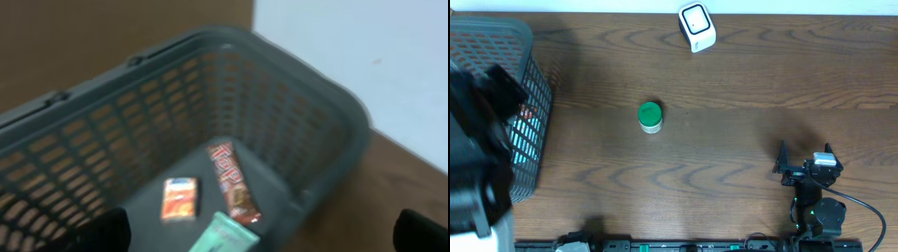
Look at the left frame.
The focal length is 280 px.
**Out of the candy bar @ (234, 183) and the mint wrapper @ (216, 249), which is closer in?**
The mint wrapper, it seems.

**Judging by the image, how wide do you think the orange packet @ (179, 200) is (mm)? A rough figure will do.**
About 60 millimeters.

